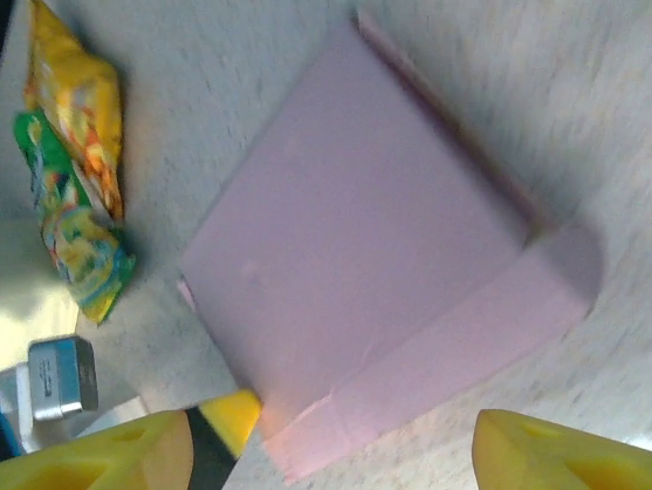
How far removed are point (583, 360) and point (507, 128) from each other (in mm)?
109

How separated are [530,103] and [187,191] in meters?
0.24

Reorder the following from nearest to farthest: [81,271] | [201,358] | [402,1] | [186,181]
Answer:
[402,1] < [186,181] < [201,358] < [81,271]

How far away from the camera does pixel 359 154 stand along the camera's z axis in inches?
8.29

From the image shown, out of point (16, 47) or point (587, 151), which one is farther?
point (16, 47)

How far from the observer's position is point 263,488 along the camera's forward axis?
13.68 inches

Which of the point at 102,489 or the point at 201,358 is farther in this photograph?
the point at 201,358

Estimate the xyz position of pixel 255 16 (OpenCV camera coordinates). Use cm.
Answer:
(-4.2, -13.6, 27.8)

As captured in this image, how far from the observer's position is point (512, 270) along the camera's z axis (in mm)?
162

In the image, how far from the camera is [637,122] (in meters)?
0.18

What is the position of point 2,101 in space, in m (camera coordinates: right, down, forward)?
(-0.350, -0.155, 0.496)

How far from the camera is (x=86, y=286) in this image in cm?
40.6

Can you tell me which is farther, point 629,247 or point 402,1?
point 402,1

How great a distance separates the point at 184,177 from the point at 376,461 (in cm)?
23.7

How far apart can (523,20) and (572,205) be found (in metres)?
0.08

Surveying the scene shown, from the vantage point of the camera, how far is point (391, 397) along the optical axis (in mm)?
202

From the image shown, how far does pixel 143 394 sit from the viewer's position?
0.43 meters

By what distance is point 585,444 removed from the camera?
72 mm

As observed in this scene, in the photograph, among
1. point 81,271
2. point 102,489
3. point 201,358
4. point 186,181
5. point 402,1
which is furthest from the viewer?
point 81,271

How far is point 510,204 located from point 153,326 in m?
0.33

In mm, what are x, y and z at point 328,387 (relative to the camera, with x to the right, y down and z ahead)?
(1, 71, 225)

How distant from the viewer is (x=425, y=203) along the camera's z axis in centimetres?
18.7

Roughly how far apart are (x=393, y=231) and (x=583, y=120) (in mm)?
89
